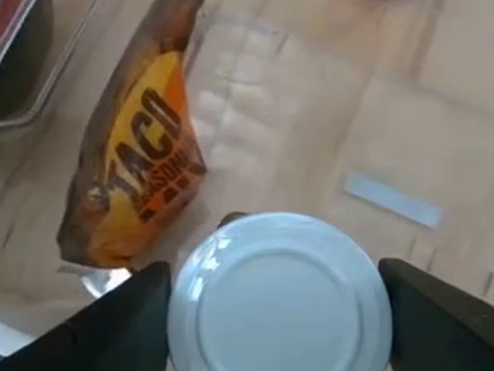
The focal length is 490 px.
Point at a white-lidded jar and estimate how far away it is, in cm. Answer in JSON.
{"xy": [277, 318], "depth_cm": 9.3}
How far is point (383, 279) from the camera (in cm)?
10.0
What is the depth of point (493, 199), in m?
0.221
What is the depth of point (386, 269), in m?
0.101
